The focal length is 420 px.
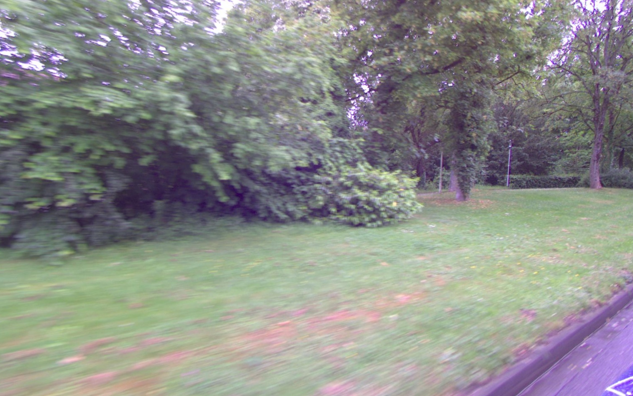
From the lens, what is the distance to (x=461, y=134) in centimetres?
1686

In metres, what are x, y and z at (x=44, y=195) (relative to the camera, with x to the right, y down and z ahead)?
(-4.04, -0.03, 5.91)

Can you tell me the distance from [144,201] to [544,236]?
9036 millimetres

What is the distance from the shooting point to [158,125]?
6.22 metres

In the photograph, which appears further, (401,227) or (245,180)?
(401,227)

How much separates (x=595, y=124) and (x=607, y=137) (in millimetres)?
1204

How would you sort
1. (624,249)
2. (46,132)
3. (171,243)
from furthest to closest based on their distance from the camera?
(624,249) > (171,243) > (46,132)

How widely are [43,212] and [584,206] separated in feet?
61.2

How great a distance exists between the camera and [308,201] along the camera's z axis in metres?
10.5

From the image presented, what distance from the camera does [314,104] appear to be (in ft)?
42.6

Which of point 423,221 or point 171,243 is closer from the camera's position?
point 171,243

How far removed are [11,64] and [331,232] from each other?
21.6 feet

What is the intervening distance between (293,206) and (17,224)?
557 cm

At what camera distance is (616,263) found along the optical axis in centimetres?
709

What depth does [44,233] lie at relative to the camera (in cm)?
618

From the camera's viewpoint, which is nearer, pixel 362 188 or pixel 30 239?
pixel 30 239

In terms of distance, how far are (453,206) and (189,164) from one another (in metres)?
11.3

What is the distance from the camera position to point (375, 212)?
10.4 metres

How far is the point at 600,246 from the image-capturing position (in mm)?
8806

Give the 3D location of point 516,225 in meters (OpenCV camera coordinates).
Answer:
(5.08, 0.67, 11.07)

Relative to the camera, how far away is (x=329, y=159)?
10.7m

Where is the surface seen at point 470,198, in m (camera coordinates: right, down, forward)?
(6.54, 0.02, 18.37)

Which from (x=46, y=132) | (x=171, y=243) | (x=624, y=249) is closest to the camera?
(x=46, y=132)
